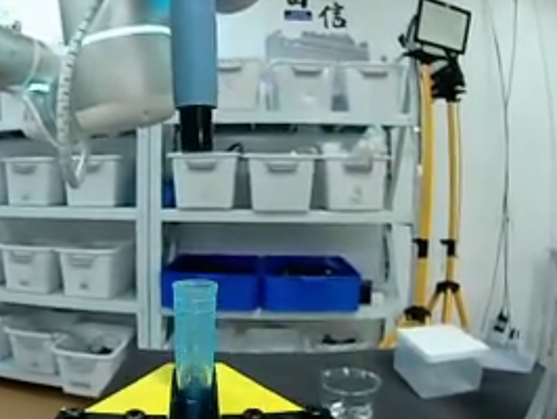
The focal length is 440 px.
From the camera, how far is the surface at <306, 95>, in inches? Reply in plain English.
Seen from the camera, the surface at <306, 95> lies at a depth of 74.4 in.
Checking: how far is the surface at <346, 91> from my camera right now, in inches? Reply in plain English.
Measured from the camera, the surface at <346, 91> is 75.2 in away.
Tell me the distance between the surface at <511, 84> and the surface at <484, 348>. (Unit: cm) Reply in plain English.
The Euclidean distance from the surface at <511, 84> to the surface at <484, 348> measures 251.2 cm.
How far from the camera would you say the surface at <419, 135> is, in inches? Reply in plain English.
The surface at <419, 135> has a depth from the camera of 71.2 in.
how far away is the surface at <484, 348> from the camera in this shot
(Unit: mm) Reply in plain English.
The camera sees the surface at <484, 348> at a depth of 556 mm.
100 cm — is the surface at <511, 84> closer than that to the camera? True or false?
False
